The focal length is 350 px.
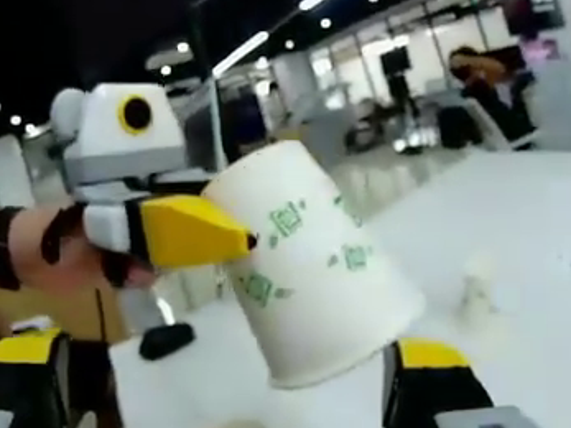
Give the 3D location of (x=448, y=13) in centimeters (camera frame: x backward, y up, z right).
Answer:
(-490.5, 332.6, 302.1)

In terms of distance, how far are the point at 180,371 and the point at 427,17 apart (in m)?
6.588

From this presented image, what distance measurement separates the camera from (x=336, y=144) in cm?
561.1

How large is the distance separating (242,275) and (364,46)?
6.452 m

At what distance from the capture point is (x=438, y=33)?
5.206 metres

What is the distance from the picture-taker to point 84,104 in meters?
0.193

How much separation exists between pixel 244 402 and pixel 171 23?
627 millimetres

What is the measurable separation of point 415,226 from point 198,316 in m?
0.476

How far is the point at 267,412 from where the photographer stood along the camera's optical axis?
0.350 m

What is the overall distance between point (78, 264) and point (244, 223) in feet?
0.558

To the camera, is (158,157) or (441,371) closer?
(441,371)

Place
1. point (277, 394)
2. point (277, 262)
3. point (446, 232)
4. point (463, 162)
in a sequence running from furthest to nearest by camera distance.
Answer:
point (463, 162) → point (446, 232) → point (277, 394) → point (277, 262)

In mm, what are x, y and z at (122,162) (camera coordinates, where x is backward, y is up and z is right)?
(-200, 32, -101)

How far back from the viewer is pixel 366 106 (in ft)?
18.940

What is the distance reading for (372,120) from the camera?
564.8cm

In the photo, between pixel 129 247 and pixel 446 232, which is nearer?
pixel 129 247

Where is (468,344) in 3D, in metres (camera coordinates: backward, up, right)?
(-0.354, -0.155, 0.222)

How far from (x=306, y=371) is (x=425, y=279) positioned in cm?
45.6

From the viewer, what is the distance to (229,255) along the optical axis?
120mm

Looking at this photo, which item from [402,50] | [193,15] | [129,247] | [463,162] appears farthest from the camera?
[402,50]

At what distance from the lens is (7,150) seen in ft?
15.877

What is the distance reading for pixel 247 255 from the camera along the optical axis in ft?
0.407
